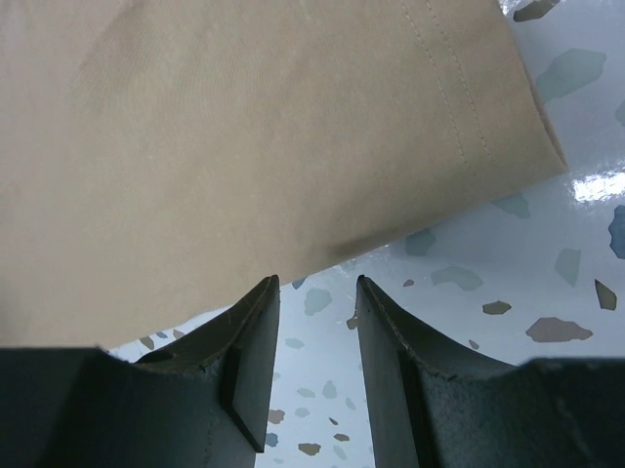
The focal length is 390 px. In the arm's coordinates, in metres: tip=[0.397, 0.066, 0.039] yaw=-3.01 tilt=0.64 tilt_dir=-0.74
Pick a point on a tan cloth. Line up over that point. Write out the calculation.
Tan cloth: pixel (198, 146)
Spot straight below the gripper: (344, 258)
Error right in the picture ≈ -0.075 m
Error up in the picture ≈ 0.044 m
Picture right, in the arm's axes = (cos(yaw), sin(yaw)) = (cos(-3.01), sin(-3.01)) = (-0.991, -0.131)
Picture up, in the arm's axes = (-sin(yaw), cos(yaw)) = (0.131, -0.991)
Move = error right * picture right + error up * picture up = -0.075 * (-0.991, -0.131) + 0.044 * (0.131, -0.991) = (0.080, -0.034) m
Goal = tip + move = (0.397, 0.066) + (0.080, -0.034) = (0.477, 0.032) m
Distance to move = sqrt(0.080^2 + (-0.034)^2) = 0.087 m
Already lined up (within 0.02 m)? 0.087 >= 0.02, so no
